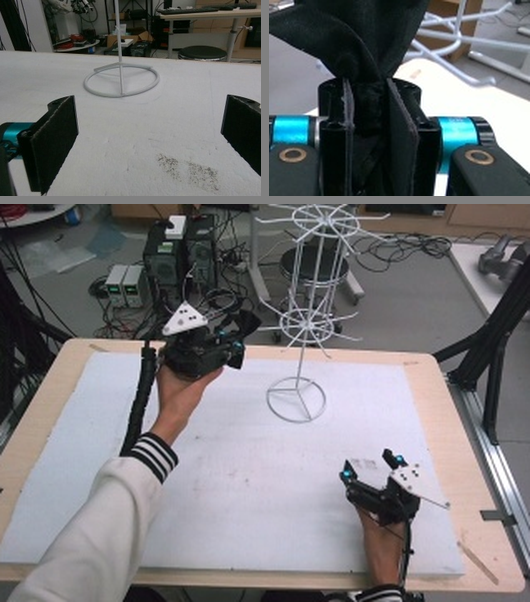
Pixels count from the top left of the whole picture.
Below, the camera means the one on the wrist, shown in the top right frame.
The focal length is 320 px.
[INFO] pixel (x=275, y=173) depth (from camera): 61 mm.
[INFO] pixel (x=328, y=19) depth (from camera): 97 mm.
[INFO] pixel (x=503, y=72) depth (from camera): 2222 mm.
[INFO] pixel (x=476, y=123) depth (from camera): 89 mm.
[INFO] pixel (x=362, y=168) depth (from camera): 91 mm.
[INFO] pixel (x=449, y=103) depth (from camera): 538 mm.
